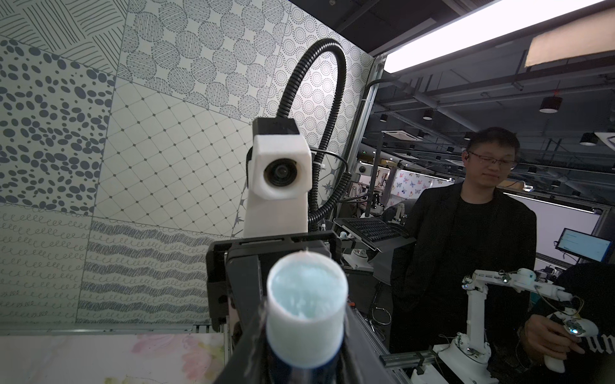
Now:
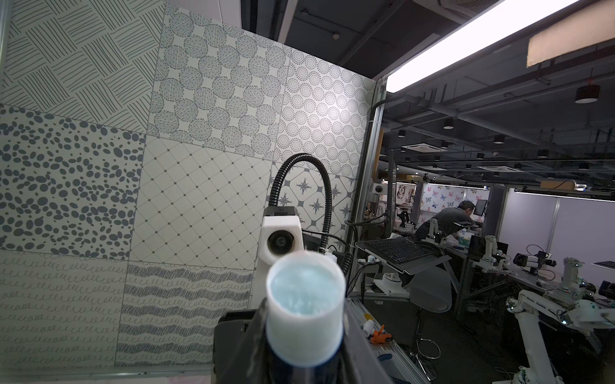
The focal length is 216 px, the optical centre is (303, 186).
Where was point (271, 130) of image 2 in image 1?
[261, 93]
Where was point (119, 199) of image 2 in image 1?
[82, 148]
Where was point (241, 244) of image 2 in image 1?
[220, 209]
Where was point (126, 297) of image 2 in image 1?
[90, 255]
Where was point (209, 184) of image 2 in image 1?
[189, 143]
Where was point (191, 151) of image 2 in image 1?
[170, 104]
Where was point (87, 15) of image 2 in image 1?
out of view
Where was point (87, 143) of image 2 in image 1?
[40, 75]
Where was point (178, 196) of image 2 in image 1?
[152, 152]
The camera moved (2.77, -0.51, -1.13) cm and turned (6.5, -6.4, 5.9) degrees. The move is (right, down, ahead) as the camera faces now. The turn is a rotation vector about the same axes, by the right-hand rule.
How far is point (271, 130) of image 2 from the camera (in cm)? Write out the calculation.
Match in image 1: (261, 93)
Lens distortion: small
With the camera's turn undone = (261, 93) rotated by (-6.5, 6.4, -5.9) degrees = (279, 125)
Shift in x = 279 - 271 = 8 px, too small to triangulate
Depth ≈ 69.8 cm
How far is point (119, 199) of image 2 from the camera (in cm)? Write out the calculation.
Match in image 1: (82, 148)
Lens distortion: small
With the camera's turn undone = (82, 148) rotated by (-6.5, 6.4, -5.9) degrees = (127, 195)
Shift in x = 127 - 119 = 8 px, too small to triangulate
Depth ≈ 60.5 cm
